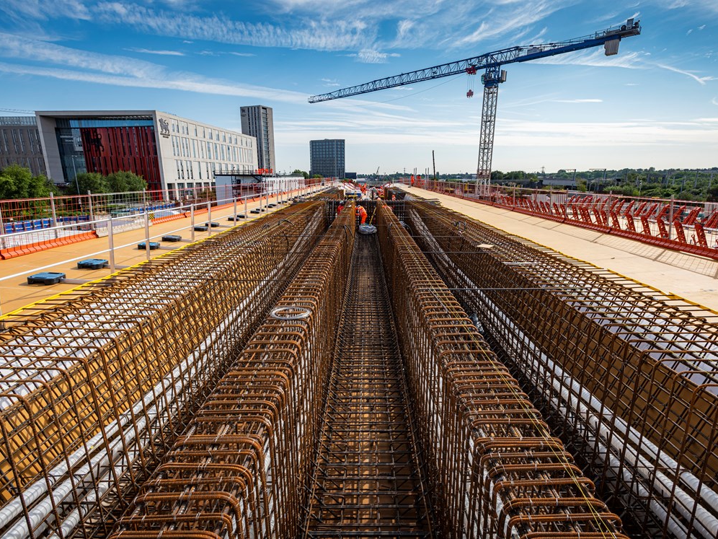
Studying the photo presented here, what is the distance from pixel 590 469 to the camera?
4138mm

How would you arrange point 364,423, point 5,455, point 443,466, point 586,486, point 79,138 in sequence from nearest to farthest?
point 586,486 < point 5,455 < point 443,466 < point 364,423 < point 79,138

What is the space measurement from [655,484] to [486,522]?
222 centimetres

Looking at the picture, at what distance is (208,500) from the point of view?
2466mm

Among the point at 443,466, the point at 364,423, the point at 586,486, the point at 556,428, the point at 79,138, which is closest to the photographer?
the point at 586,486

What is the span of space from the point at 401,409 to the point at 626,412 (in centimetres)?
339

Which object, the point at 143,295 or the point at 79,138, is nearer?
the point at 143,295

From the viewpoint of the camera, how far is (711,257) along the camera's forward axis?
33.2 feet

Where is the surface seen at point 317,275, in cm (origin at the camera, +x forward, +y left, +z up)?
(693, 77, -11)

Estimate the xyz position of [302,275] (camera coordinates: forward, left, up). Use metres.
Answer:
(7.01, 1.07, -0.11)

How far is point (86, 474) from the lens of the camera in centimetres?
334

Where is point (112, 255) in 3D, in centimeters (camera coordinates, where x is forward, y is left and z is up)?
(835, 551, 32)

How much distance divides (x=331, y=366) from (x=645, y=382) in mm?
5144

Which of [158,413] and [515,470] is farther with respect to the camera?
[158,413]

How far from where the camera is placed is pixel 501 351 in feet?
23.1

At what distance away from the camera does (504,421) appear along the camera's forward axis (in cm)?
292

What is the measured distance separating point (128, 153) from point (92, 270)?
7426cm

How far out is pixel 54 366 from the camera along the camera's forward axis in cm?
336

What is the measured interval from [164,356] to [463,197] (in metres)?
36.3

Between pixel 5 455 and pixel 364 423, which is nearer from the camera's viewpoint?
pixel 5 455

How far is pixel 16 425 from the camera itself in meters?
3.78

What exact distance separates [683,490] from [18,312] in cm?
818

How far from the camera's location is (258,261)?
9.44 meters
